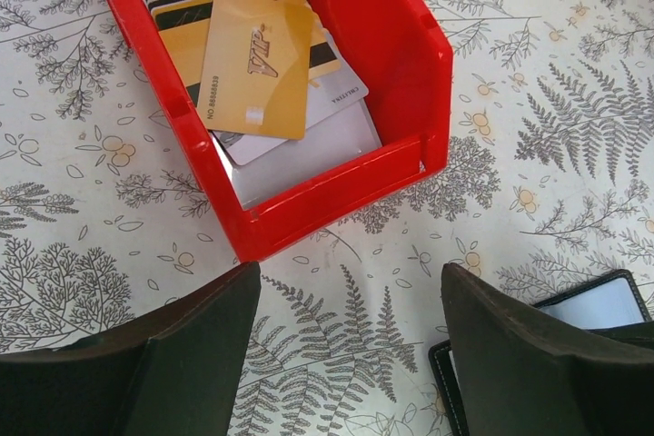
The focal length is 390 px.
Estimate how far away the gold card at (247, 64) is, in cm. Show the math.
Real size ≈ 5.3 cm
Endpoints: (205, 60), (307, 72)
Size in the image = √((307 − 205)² + (72 − 60)²) = 103 px
Distance from the camera = focal length × real size ÷ size in the image = 390 × 5.3 ÷ 103 = 20.1 cm
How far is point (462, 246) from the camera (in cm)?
23.9
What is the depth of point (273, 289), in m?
0.205
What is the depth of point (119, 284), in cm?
18.8
